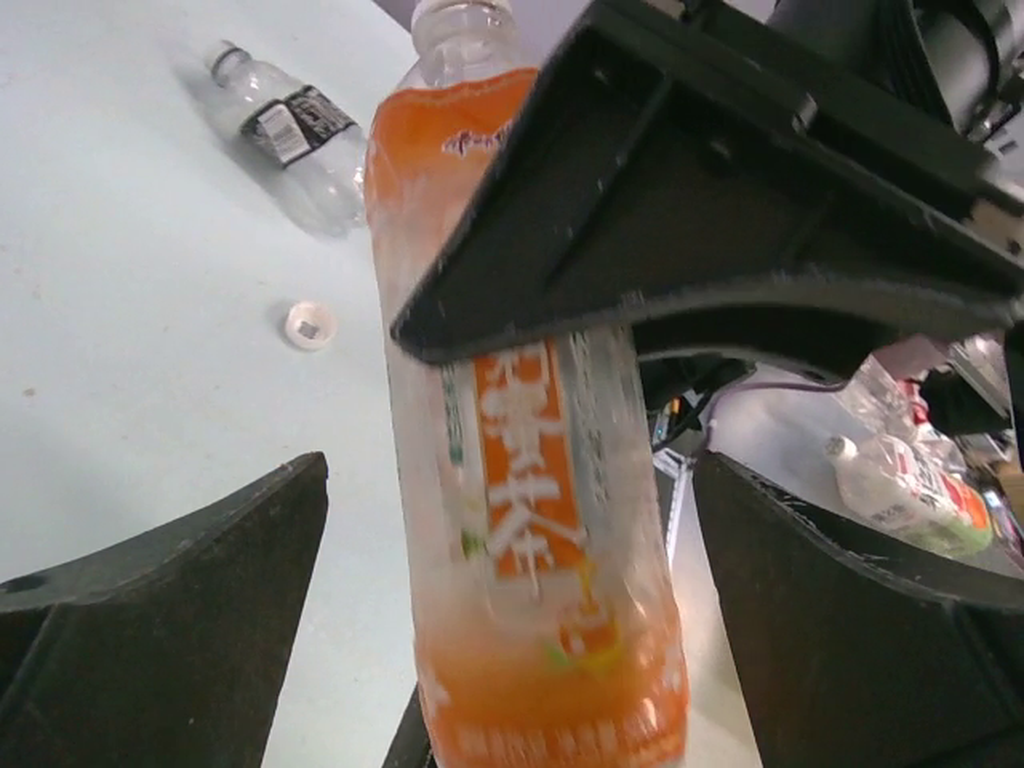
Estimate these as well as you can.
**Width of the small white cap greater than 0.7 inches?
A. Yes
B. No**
A

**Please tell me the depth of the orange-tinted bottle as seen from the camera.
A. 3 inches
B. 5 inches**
B

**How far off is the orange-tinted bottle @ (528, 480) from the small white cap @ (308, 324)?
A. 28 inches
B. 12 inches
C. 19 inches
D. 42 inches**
B

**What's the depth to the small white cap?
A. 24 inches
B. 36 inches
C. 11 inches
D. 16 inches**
D

